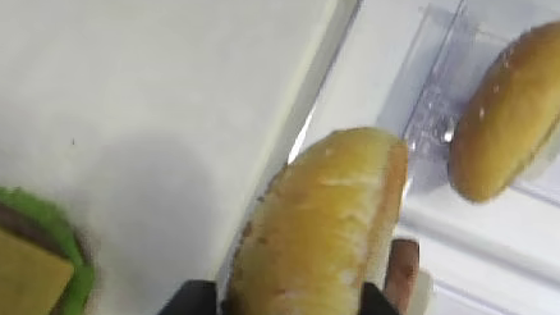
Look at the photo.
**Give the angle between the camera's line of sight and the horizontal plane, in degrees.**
80°

